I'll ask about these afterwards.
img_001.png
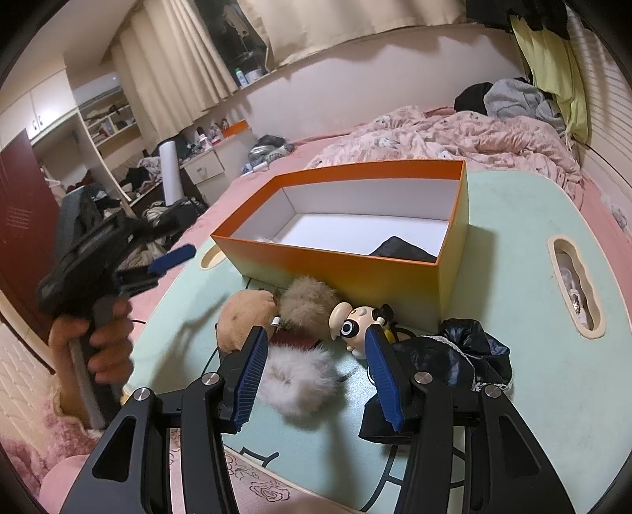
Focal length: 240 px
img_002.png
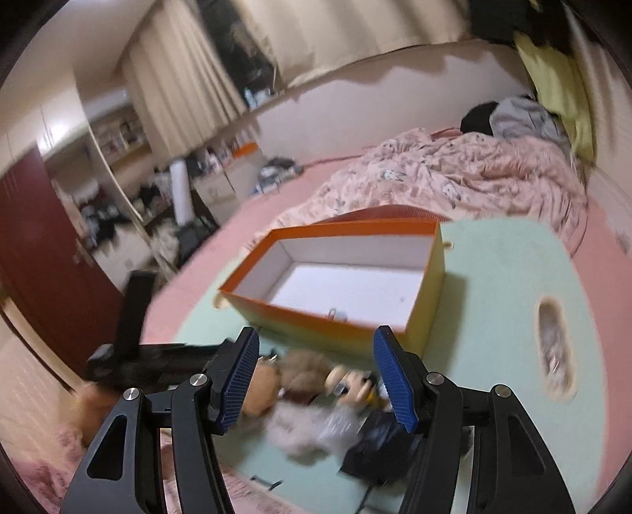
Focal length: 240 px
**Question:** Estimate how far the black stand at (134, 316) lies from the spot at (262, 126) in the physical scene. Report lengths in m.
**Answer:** Approx. 1.741m

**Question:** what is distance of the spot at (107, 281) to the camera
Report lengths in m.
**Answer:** Approx. 1.232m

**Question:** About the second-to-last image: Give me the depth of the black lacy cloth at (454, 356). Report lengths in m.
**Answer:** Approx. 0.098m

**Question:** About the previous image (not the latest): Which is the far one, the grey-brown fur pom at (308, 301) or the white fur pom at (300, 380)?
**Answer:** The grey-brown fur pom

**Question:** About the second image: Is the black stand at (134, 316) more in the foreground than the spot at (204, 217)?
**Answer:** Yes

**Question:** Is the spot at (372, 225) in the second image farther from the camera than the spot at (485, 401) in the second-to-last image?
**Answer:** Yes

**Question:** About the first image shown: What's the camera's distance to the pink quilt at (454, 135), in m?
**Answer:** Approx. 0.685m

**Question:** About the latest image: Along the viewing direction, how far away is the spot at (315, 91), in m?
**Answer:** Approx. 1.206m

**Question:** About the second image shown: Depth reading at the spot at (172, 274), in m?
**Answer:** Approx. 1.764m

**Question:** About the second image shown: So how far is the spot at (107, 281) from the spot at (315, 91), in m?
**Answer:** Approx. 1.874m

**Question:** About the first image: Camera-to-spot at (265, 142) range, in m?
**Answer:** Approx. 1.497m

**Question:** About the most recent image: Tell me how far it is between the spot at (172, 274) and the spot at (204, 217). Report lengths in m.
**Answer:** Approx. 0.543m

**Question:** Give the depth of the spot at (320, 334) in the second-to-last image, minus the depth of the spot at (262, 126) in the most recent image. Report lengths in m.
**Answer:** -1.354m

